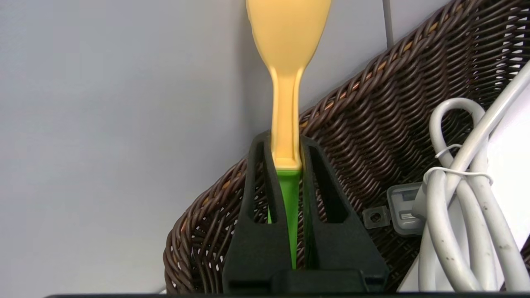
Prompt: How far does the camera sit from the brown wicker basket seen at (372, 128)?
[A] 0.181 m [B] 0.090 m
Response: [A] 0.181 m

